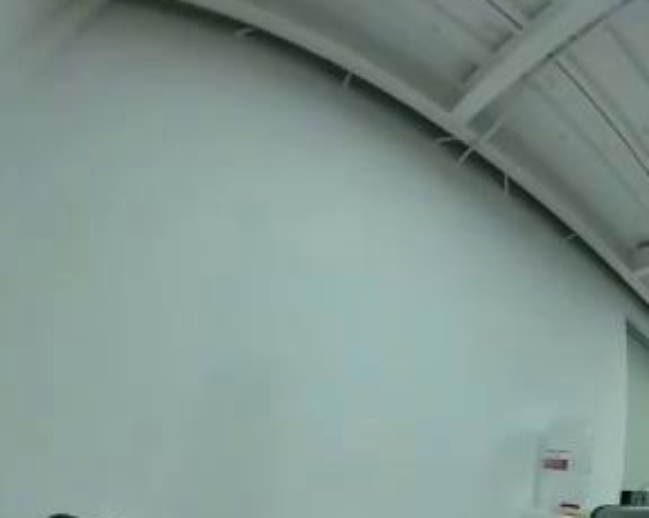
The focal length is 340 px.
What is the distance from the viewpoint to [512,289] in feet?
5.72

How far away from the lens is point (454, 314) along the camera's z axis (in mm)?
1517

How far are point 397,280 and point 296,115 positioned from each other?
897mm

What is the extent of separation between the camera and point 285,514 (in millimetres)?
928

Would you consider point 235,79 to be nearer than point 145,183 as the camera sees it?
No

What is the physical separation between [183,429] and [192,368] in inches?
7.57

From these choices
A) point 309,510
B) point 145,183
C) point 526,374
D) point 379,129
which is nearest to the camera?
point 309,510

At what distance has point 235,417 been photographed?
1.04 metres

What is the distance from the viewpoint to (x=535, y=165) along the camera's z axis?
194.0 centimetres

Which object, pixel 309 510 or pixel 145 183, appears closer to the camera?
pixel 309 510

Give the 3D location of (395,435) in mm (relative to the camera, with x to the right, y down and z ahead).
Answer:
(252, 667, 1166)

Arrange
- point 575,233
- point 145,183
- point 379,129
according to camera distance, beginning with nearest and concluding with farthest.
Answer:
point 145,183 < point 379,129 < point 575,233

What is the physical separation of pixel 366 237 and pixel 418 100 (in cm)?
82.1

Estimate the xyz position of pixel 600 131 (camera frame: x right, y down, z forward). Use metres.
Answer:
(1.499, -0.866, 1.642)

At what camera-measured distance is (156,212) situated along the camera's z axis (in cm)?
125.8

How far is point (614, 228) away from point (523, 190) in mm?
846

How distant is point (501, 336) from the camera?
1.57 m

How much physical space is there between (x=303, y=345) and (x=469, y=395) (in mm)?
797

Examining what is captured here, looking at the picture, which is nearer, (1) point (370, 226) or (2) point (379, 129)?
(1) point (370, 226)

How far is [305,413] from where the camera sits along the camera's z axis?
1.11 metres

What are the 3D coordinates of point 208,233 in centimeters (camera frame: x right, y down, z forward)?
(-41.2, -10.1, 129.2)

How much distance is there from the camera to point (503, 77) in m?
1.48

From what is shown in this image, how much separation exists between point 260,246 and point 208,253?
18.7 centimetres
